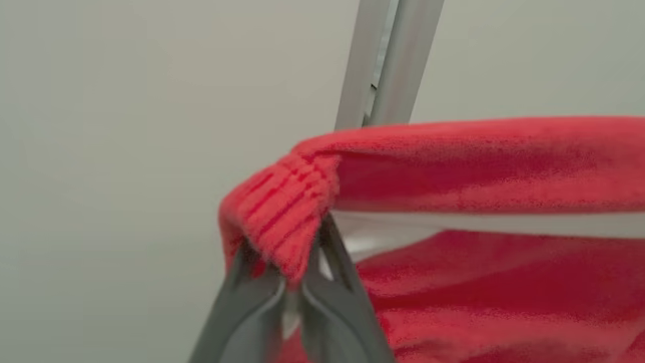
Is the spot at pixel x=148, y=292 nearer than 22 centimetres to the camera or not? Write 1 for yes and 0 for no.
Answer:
0
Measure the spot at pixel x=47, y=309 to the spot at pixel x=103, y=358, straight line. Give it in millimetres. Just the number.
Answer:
89
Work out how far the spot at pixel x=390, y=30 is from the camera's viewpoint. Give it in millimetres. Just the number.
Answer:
442
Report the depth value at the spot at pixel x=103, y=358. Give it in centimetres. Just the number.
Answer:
50.9
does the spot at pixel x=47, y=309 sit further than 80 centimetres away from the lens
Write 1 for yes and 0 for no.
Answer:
0
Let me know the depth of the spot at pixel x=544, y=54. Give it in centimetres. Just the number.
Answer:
50.2
